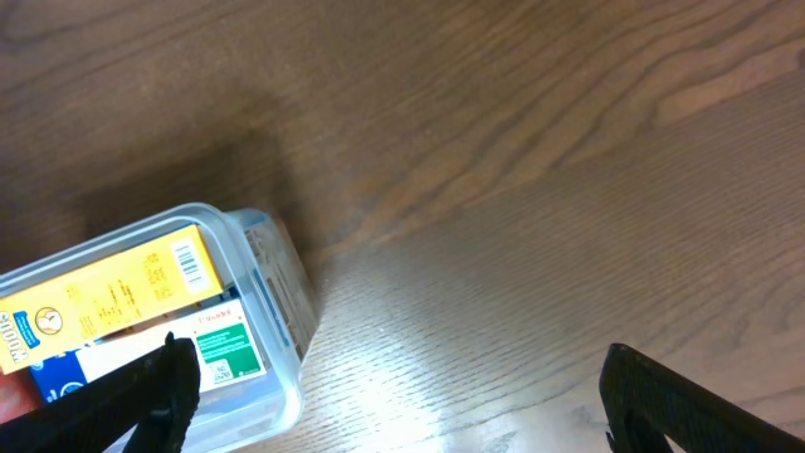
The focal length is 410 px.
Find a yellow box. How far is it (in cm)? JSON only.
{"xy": [157, 277], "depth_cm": 21.9}
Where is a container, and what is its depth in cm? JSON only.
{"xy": [249, 409], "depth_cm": 25.7}
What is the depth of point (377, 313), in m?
0.310
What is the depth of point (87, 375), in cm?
26.7
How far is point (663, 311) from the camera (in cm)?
30.7
